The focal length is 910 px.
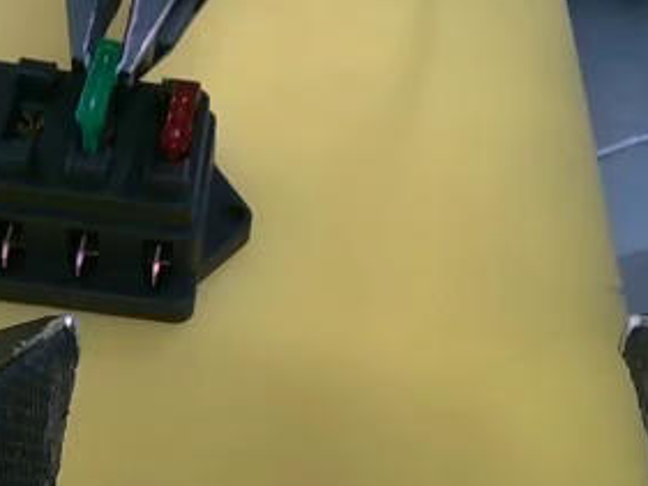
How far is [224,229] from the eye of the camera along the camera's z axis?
194 millimetres

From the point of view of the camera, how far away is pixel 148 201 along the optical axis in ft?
0.547

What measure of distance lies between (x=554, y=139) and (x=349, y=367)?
9.5 centimetres

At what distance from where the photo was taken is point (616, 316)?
0.209m

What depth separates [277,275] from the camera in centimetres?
20.0

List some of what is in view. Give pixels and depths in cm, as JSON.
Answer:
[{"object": "green fuse", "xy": [93, 90], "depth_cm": 16.8}, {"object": "red fuse", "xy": [178, 120], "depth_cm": 17.3}]

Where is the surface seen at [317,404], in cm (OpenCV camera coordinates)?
(-0.2, 3.2, 18.2)

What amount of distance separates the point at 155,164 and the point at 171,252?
0.058ft

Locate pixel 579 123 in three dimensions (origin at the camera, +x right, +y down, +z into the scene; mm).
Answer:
(68, -33, 249)

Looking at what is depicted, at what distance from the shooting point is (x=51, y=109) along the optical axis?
17.5 cm

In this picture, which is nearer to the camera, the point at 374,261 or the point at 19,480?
the point at 19,480

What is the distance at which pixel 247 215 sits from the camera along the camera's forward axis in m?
0.196

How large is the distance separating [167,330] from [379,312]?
0.046 meters

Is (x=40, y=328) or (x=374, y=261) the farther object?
(x=374, y=261)

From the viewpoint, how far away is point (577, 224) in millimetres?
226

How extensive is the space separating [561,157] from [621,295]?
4.3 cm

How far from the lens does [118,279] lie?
178 millimetres
